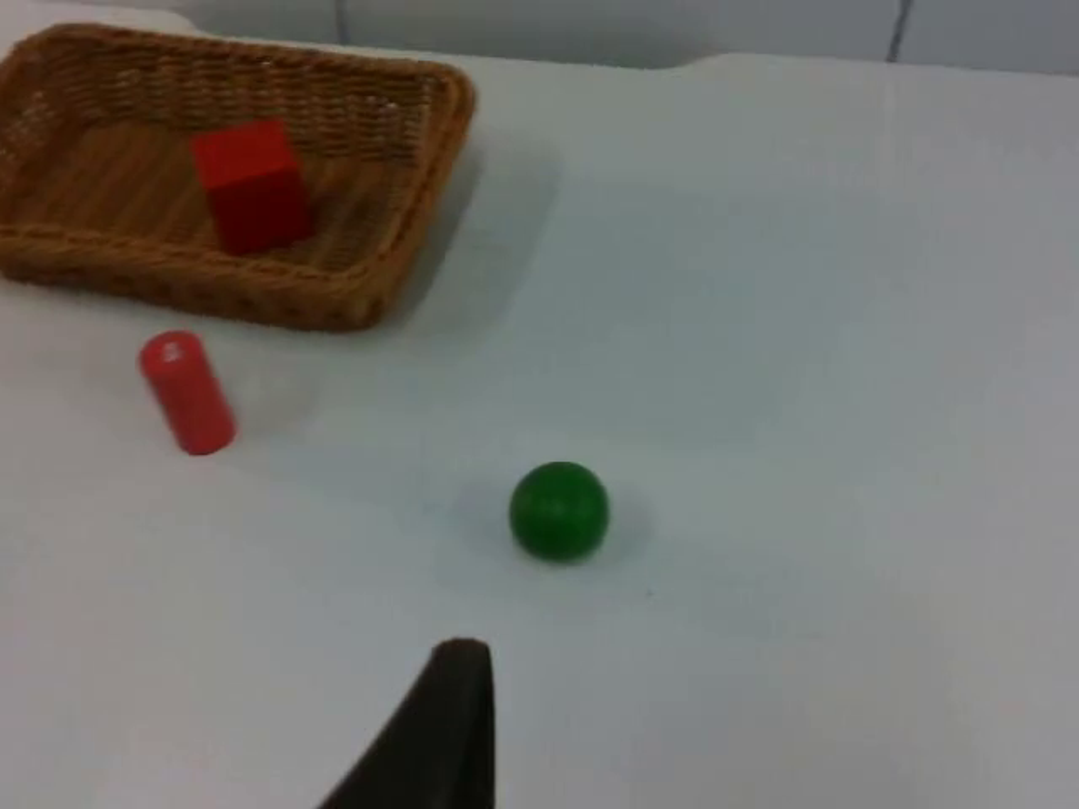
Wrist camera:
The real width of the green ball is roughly 43 mm.
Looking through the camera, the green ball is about 434 mm away.
